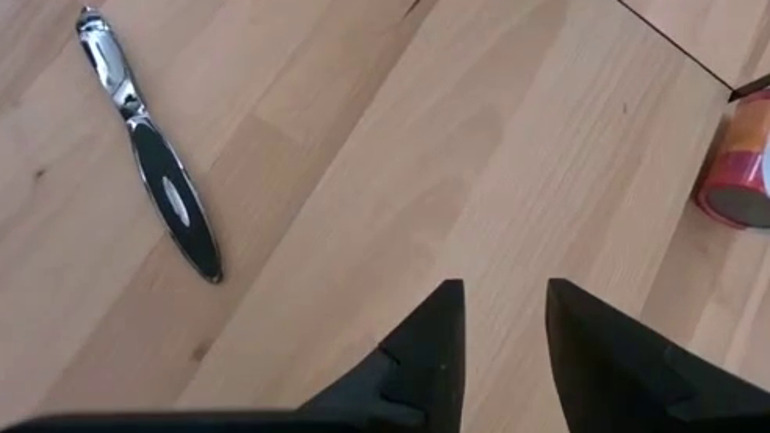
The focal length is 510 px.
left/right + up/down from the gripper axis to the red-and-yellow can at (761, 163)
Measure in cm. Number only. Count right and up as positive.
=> (18.6, -2.4)
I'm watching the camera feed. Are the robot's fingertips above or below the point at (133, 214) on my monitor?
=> below
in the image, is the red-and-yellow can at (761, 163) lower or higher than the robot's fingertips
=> higher
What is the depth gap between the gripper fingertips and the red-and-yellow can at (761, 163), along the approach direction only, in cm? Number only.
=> 22.9
